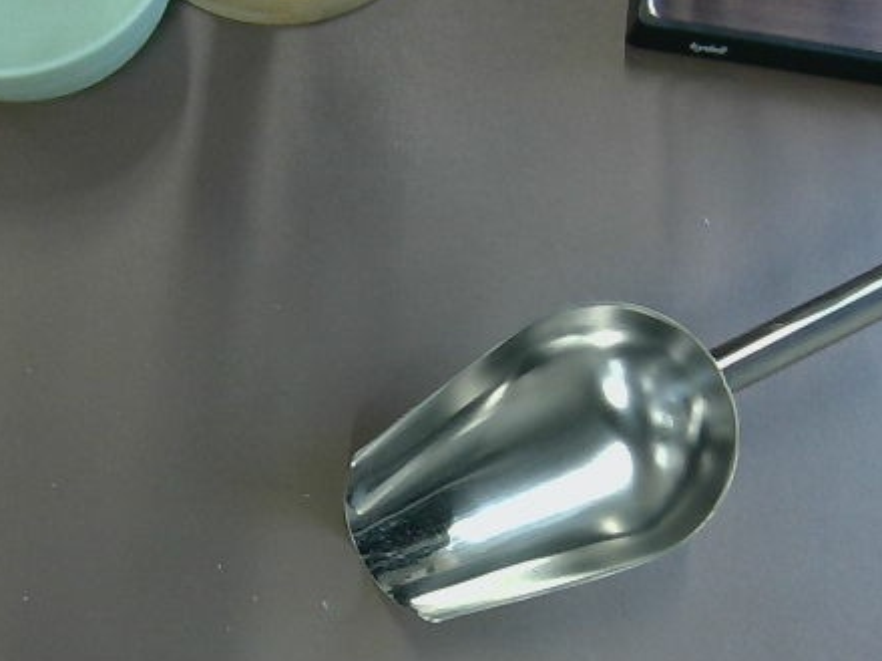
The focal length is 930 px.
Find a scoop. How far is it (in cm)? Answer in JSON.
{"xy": [577, 451], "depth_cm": 35.0}
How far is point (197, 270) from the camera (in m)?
0.377
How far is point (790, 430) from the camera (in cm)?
38.1
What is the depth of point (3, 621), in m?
0.356
